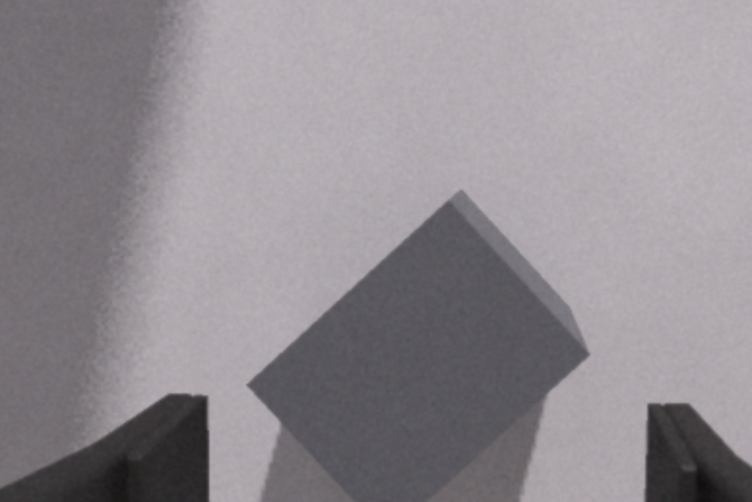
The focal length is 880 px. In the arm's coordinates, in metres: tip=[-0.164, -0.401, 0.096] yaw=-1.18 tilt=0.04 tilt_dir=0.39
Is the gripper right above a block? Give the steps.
Block: at (423, 363)
Where the gripper would land: (436, 414)
Gap right in the picture: about -0.003 m
Gap up in the picture: about 0.010 m
Picture right, in the arm's axes = (cos(yaw), sin(yaw)) = (cos(-1.18), sin(-1.18)) = (0.381, -0.925)
Picture up, in the arm's axes = (-sin(yaw), cos(yaw)) = (0.925, 0.381)
Move = gap right * picture right + gap up * picture up = -0.003 * (0.381, -0.925) + 0.010 * (0.925, 0.381) = (0.008, 0.007) m
Goal = tip + move = (-0.164, -0.401) + (0.008, 0.007) = (-0.156, -0.394) m
Length of the move = sqrt(0.008^2 + 0.007^2) = 0.011 m
Lined up (within 0.02 m)? 0.011 < 0.02, so yes
